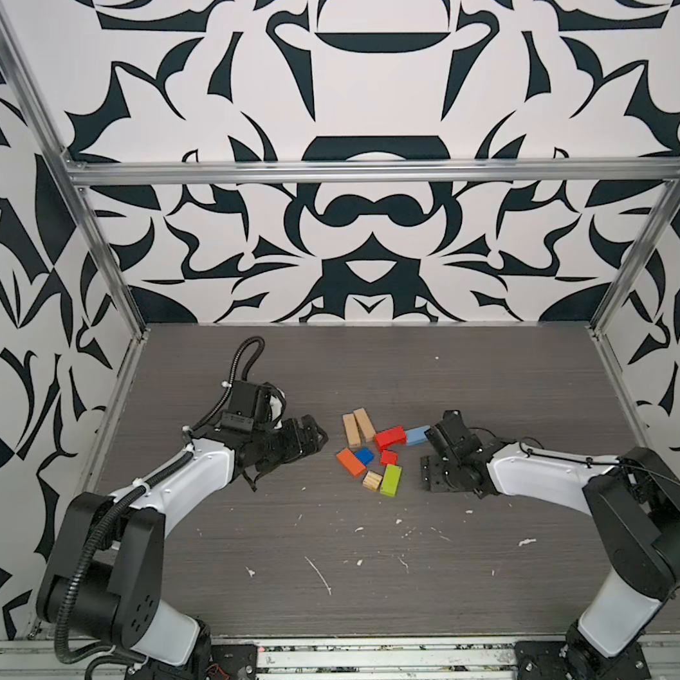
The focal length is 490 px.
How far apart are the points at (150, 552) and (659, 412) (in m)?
1.044
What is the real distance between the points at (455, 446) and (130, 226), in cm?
82.8
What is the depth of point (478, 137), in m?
0.924
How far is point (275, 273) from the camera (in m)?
1.164
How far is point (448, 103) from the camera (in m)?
0.877
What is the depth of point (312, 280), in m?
1.181
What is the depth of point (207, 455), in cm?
60.9
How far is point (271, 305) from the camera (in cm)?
124.4
